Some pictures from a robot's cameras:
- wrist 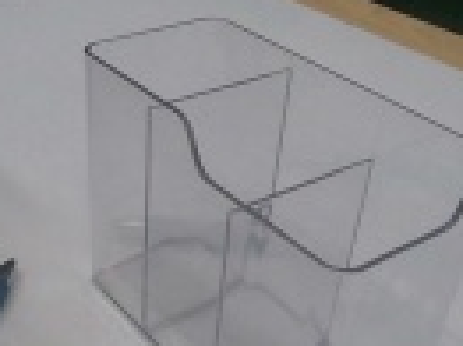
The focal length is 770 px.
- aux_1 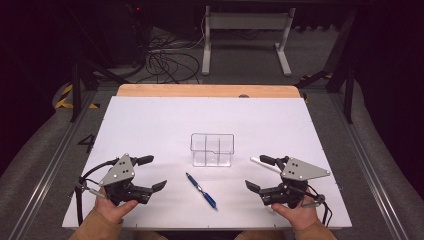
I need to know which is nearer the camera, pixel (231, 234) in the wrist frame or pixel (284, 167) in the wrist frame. pixel (231, 234) in the wrist frame
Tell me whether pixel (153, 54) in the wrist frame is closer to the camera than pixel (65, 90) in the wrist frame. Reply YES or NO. YES
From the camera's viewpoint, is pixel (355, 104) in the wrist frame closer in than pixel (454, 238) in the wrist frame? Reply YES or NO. NO
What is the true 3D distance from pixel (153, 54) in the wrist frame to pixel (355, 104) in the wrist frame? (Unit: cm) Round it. 8
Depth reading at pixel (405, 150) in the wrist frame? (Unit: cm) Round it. 24
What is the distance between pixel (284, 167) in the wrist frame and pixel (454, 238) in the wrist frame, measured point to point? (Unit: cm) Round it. 8
